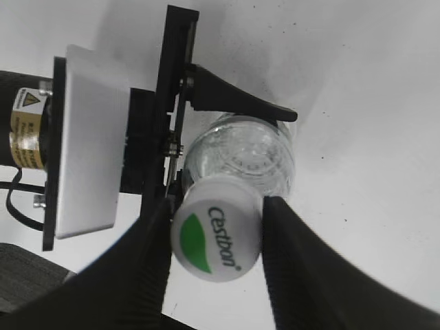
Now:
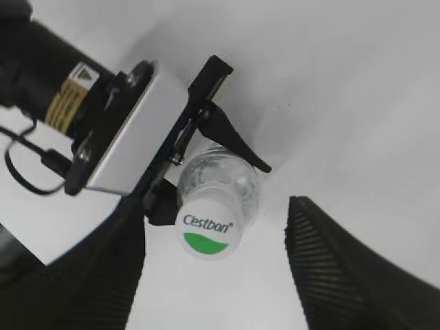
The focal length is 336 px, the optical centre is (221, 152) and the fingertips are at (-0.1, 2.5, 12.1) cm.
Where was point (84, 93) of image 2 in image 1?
[37, 120]
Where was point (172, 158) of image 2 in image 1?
[168, 151]
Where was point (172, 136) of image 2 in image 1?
[156, 125]
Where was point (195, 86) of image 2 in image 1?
[164, 53]
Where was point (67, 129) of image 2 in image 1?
[43, 164]
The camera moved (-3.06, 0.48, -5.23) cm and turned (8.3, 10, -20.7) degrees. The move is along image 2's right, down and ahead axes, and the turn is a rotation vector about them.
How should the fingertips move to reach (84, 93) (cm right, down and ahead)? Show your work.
Same point in image 1: (37, 120)
Lens distortion: small
Corrected for the turn = (37, 120) rotated by (-8.3, -10, 20.7) degrees = (-25, 87)
Shift in x = -25 - 84 = -109 px
Pixels from centre = -25 - 221 = -246 px
Depth = (focal length · move right - pixels from centre · move ahead) / shift = (336 · (-3.06) - (-246) · (-5.23)) / (-109) = (-1028.16 - 1286.58) / (-109) = -2314.74 / (-109) = 21.2 cm
Right of the camera = (x - centre x) · depth / focal length = (84 - 221) · 21.2 / 336 = -8.6 cm
Down from the camera = (y - centre y) · depth / focal length = (93 - 152) · 21.2 / 336 = -3.7 cm
Offset = (right, down, depth) - fingertips = (-8.6, -3.7, 21.2) - (-0.1, 2.5, 12.1) = (-8.5, -6.2, 9.1) cm
Would the fingertips close on that exact spot? no
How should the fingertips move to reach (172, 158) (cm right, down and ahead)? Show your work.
Same point in image 1: (168, 151)
Lens distortion: small
Corrected for the turn = (168, 151) rotated by (-8.3, -10, 20.7) degrees = (101, 169)
Shift in x = 101 - 172 = -71 px
Pixels from centre = 101 - 221 = -120 px
Depth = (focal length · move right - pixels from centre · move ahead) / shift = (336 · (-3.06) - (-120) · (-5.23)) / (-71) = (-1028.16 - 627.6) / (-71) = -1655.76 / (-71) = 23.3 cm
Right of the camera = (x - centre x) · depth / focal length = (172 - 221) · 23.3 / 336 = -3.4 cm
Down from the camera = (y - centre y) · depth / focal length = (158 - 152) · 23.3 / 336 = 0.4 cm
Offset = (right, down, depth) - fingertips = (-3.4, 0.4, 23.3) - (-0.1, 2.5, 12.1) = (-3.3, -2.1, 11.2) cm
Would the fingertips close on that exact spot? no
